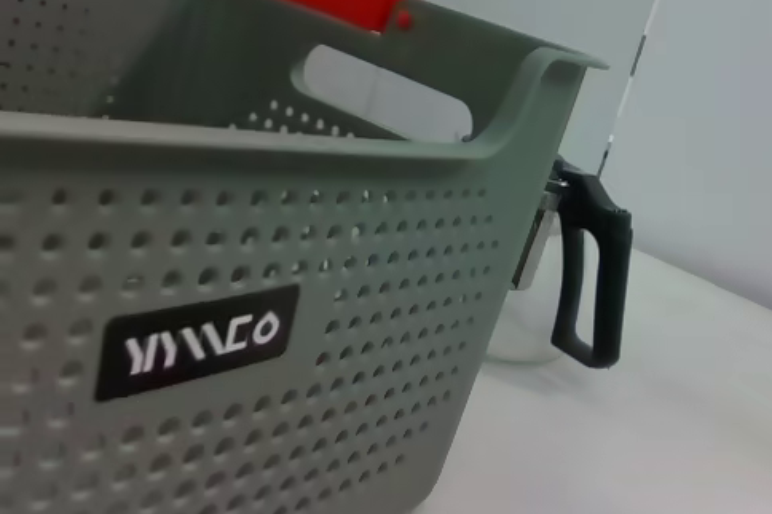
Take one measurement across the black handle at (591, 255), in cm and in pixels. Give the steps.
True size ≈ 10.9 cm
Endpoints: (590, 366), (593, 176)
Size in pixels = √((593 - 590)² + (366 - 176)²) = 190 px
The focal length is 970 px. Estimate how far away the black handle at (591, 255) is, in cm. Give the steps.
Distance from the camera = focal length · true size / size in pixels = 970 · 10.9 / 190 = 55.6 cm
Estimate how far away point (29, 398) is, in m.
0.212
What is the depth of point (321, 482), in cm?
30.8
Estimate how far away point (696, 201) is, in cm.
94.1
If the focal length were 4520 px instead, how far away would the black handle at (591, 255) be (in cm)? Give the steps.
Distance from the camera = focal length · true size / size in pixels = 4520 · 10.9 / 190 = 259.3 cm
